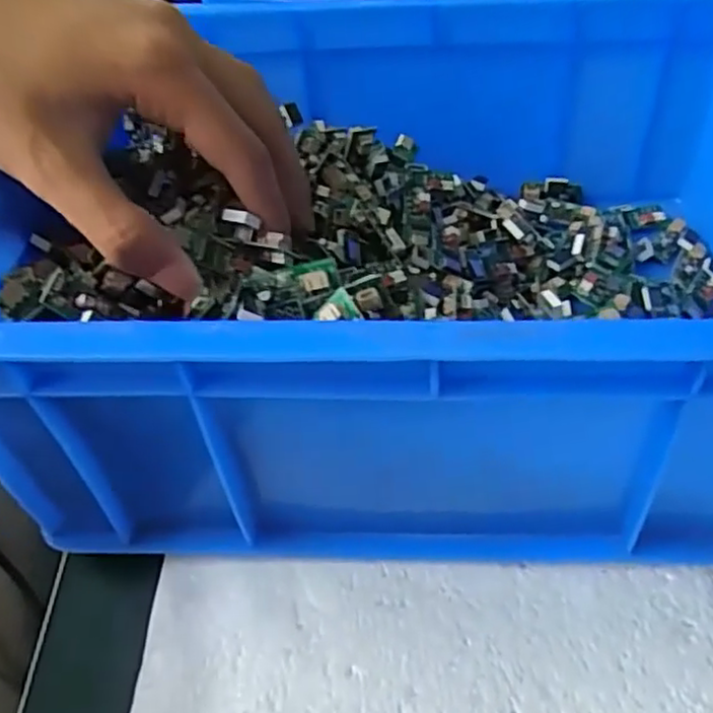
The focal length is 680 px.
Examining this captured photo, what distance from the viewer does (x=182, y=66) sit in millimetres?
228

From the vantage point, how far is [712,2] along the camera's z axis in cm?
33.1

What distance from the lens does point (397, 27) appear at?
0.35 meters

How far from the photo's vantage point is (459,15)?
1.134 ft

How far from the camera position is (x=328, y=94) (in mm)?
397

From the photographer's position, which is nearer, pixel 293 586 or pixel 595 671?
pixel 595 671

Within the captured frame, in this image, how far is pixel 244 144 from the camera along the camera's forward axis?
246 millimetres

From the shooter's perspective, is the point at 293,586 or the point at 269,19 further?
the point at 269,19

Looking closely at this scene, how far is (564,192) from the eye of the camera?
0.41 metres

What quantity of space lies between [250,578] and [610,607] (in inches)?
5.50

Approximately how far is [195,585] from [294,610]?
1.64 inches

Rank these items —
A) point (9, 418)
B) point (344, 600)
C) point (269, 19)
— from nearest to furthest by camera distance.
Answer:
point (9, 418)
point (344, 600)
point (269, 19)

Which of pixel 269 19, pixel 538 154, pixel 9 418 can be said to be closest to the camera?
pixel 9 418

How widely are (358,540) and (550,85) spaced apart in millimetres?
267

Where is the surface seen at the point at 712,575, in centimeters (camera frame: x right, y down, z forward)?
(13.9, 8.5, 26.0)

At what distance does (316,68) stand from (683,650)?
334mm

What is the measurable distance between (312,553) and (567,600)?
10.1 cm

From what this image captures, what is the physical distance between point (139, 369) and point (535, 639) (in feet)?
0.56

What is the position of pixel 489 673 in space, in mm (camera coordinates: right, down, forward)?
(49, 113, 246)

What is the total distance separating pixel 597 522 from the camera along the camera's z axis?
26.6cm

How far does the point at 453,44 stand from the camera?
358mm

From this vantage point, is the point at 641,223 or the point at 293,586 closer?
the point at 293,586

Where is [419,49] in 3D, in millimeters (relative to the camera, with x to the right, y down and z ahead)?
(36, -168, 364)
